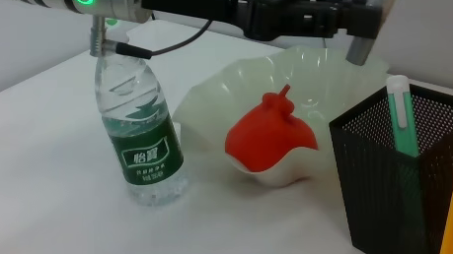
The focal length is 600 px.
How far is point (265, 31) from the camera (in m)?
0.379
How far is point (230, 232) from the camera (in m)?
0.502
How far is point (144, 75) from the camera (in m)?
0.521
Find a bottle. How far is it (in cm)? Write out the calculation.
Pixel: (130, 96)
Edge pixels: (110, 136), (169, 116)
Span in the image = √((169 - 110)² + (136 - 116)²) = 62 px
Actual span ≈ 5.5 cm
Depth = focal length × actual span / span in the image = 600 × 5.5 / 62 = 53.2 cm
